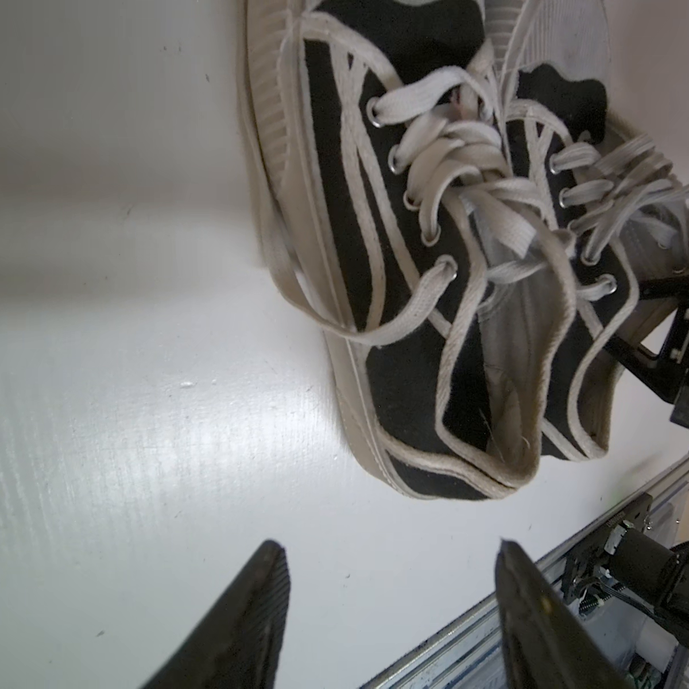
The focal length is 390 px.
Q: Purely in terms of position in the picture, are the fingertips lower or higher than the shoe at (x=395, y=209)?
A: lower
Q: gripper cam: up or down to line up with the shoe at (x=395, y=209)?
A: up
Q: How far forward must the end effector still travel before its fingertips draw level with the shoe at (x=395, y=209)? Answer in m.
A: 0.076
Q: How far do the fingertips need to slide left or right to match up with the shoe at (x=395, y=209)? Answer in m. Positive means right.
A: +0.001
